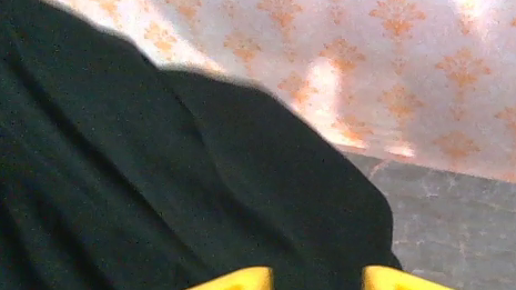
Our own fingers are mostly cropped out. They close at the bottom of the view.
lateral correction for the fabric at (x=459, y=16)	Right: 142 mm.
the fabric at (x=459, y=16) forward offset from the fingertips along the approach axis	369 mm.
